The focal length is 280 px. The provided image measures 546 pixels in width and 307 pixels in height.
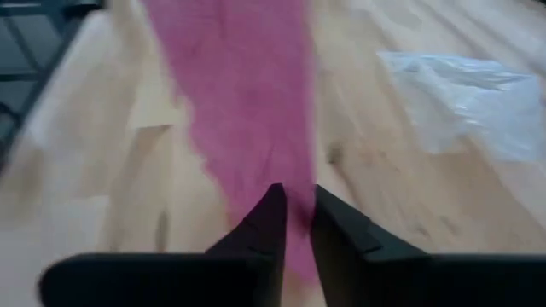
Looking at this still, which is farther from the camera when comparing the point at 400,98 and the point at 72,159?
the point at 400,98

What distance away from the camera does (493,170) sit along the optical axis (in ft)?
0.76

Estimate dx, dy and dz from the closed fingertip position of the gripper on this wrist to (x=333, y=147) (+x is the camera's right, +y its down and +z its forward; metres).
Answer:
(0.044, -0.023, 0.139)

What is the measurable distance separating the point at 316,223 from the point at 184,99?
237 mm

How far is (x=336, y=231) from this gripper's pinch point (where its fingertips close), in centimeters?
3.8

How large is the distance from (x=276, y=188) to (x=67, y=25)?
1.515 feet

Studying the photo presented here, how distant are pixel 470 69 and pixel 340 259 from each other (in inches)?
14.08

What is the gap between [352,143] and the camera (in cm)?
25.1

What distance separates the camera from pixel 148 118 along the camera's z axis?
10.59 inches

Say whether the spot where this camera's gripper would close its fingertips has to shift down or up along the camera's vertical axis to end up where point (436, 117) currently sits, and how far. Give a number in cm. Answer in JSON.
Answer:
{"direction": "up", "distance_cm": 5.3}

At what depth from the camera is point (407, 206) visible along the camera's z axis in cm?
20.9

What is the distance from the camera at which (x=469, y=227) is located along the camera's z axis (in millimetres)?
198

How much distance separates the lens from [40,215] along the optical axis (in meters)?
0.20

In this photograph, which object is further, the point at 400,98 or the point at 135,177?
the point at 400,98

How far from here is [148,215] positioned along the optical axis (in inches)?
8.00

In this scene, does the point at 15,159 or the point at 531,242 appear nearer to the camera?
the point at 531,242

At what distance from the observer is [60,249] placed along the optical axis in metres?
0.19

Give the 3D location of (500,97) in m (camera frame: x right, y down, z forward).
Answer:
(0.242, -0.057, 0.290)

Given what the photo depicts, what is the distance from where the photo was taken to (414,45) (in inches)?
14.29

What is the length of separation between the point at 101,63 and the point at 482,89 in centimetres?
43.9

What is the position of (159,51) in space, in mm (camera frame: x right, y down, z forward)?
(-141, -127, 348)

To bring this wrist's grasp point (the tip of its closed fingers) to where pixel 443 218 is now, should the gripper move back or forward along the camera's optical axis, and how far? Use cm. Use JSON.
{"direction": "forward", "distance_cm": 9.4}

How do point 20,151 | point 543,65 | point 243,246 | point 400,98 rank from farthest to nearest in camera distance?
point 543,65 > point 400,98 > point 20,151 > point 243,246

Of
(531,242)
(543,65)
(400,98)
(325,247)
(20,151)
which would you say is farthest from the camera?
(543,65)

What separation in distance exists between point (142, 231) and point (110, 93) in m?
0.17

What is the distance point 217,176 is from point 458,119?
0.776 ft

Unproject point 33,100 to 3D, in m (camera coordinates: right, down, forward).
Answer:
(-0.248, -0.054, 0.285)
